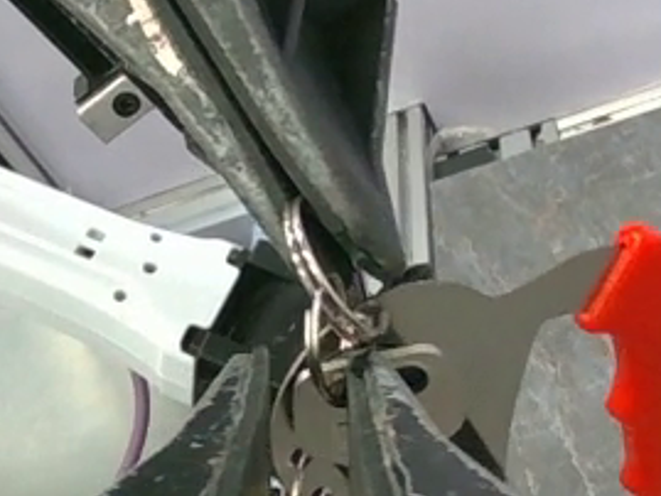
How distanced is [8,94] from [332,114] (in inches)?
26.47

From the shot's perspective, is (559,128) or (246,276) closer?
(246,276)

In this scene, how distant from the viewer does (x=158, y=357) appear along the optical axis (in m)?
0.46

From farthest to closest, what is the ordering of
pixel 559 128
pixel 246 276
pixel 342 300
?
pixel 559 128 > pixel 246 276 > pixel 342 300

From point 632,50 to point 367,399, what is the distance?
2.175 ft

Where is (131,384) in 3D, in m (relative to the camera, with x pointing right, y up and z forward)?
(-0.130, -0.089, 0.692)

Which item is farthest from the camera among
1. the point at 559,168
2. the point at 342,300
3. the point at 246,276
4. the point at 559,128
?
the point at 559,128

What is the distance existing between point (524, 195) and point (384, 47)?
47.6 cm

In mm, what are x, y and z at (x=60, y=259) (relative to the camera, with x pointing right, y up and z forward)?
(-119, -5, 466)

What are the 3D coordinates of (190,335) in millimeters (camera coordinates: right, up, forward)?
(-59, -37, 450)

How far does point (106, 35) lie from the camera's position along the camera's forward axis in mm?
163

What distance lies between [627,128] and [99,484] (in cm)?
39.1

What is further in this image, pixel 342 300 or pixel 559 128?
pixel 559 128

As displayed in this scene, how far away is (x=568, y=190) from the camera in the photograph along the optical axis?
0.65 meters

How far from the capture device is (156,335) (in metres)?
0.45

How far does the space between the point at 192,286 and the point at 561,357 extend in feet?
0.69

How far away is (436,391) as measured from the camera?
0.509ft

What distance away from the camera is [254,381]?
129 millimetres

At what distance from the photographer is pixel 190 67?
0.516 feet

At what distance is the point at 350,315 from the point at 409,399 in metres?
0.03

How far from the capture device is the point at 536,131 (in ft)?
2.41

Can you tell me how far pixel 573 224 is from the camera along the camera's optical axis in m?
0.62
